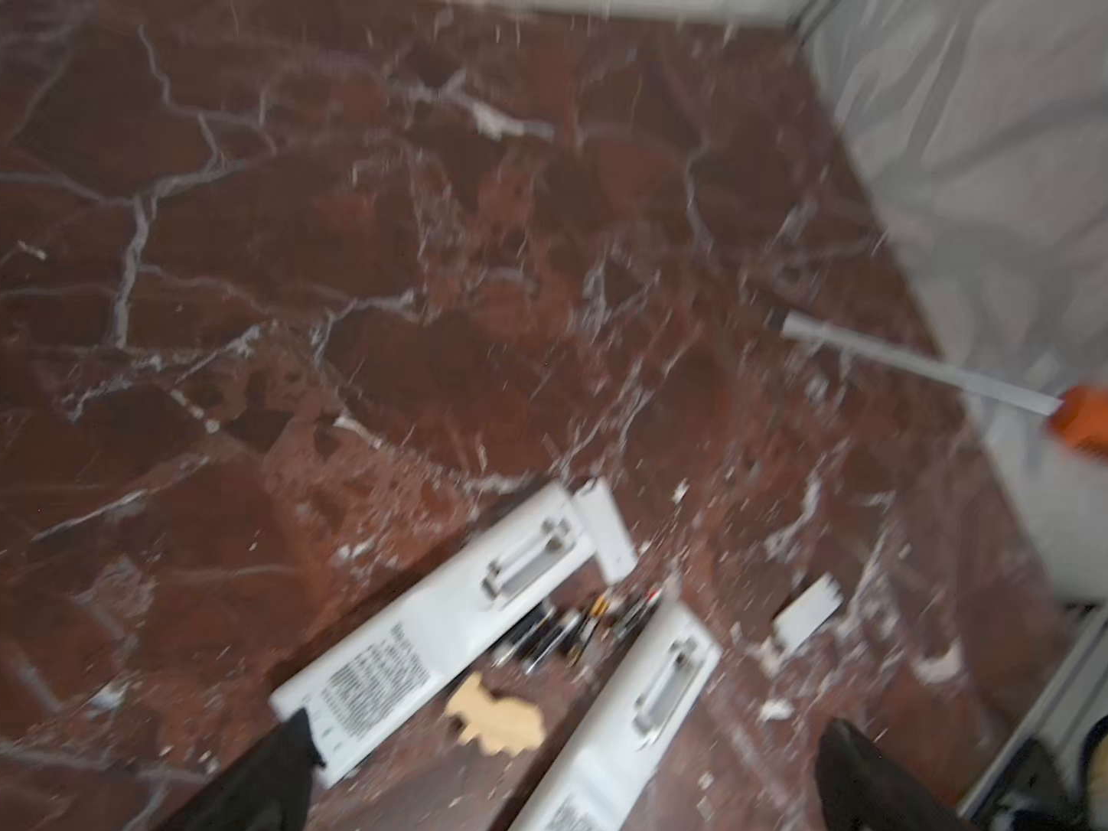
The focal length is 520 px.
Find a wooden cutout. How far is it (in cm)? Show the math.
Pixel: (505, 721)
Endpoints: (450, 697), (537, 747)
Size in the image = sqrt((537 - 450)^2 + (747 - 697)^2) = 100 px
Actual size ≈ 5.6 cm
Distance = focal length * actual size / size in the image = 520 * 5.6 / 100 = 29.1 cm
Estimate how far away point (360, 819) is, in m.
0.252
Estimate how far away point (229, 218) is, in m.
0.292
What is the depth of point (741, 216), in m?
0.477
